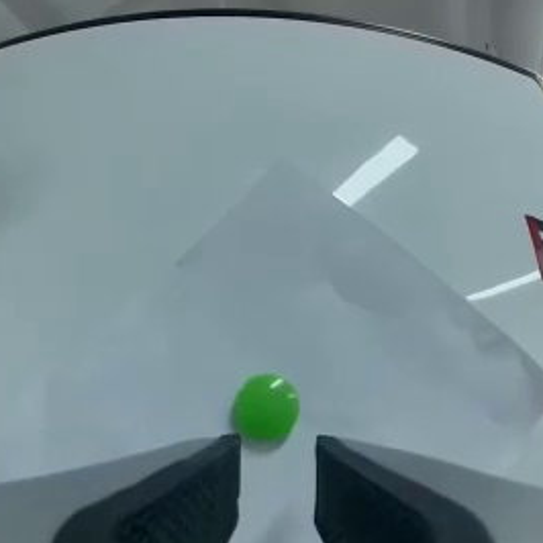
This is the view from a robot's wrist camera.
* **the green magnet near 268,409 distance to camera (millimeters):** 137
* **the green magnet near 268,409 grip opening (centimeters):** 3.0
